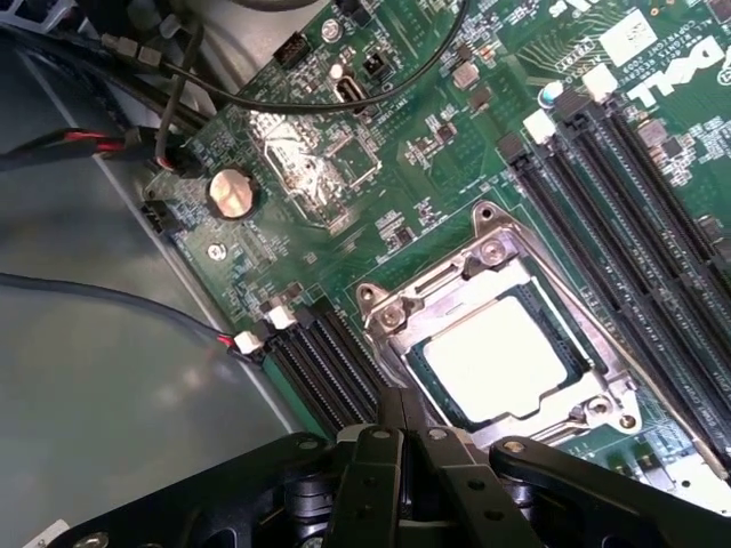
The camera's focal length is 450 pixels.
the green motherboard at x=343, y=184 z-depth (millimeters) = 177
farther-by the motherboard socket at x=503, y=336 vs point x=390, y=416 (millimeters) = 40
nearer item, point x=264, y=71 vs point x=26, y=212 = point x=26, y=212
